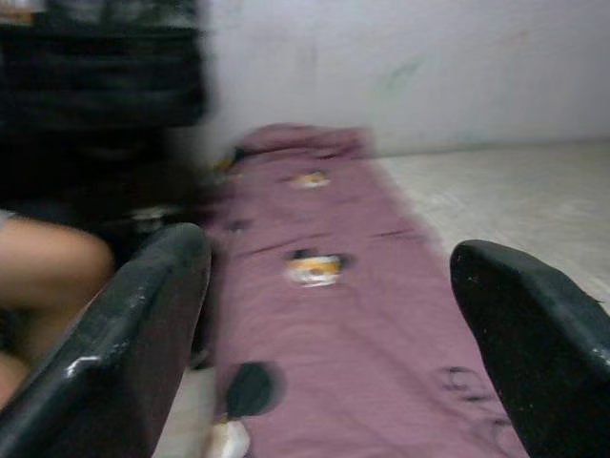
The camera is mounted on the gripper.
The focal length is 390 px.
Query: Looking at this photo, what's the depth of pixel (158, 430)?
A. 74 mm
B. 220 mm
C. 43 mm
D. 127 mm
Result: A
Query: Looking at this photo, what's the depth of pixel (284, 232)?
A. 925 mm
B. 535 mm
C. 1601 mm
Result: A
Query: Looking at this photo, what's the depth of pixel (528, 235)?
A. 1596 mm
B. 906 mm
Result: B
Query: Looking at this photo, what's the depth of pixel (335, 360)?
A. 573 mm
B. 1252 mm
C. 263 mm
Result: A
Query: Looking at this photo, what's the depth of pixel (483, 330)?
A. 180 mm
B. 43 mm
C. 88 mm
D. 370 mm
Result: C
